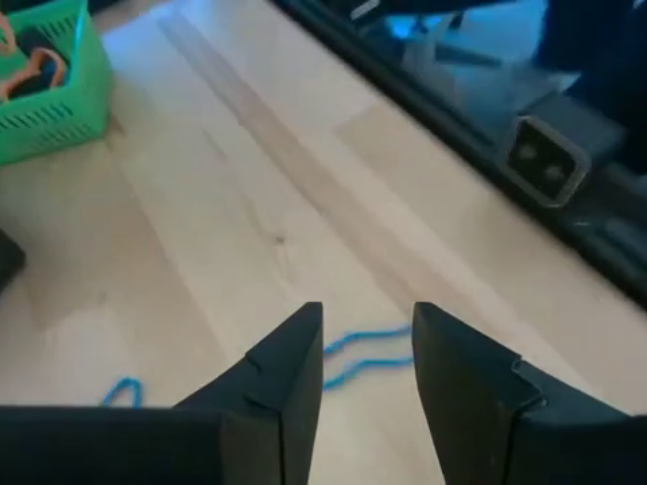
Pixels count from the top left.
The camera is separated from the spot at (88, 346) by 264 millimeters.
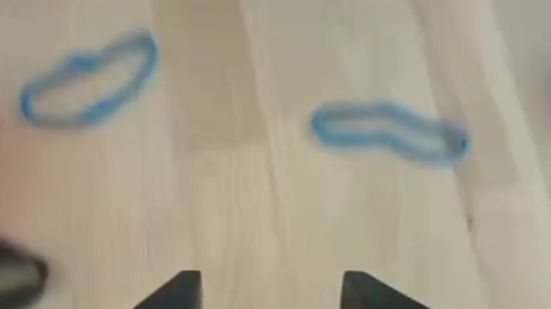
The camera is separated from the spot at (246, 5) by 304 millimeters.
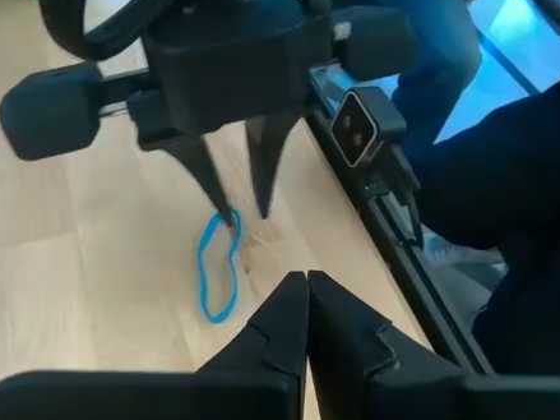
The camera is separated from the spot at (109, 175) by 283 millimeters.
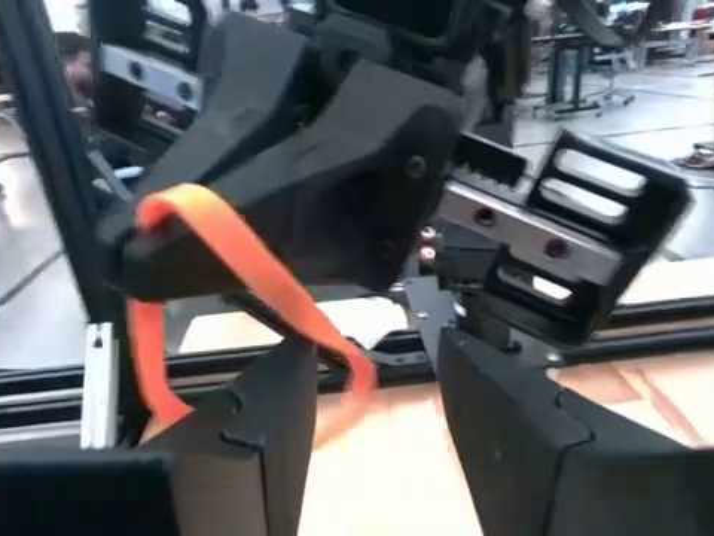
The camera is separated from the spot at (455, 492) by 374 millimeters.
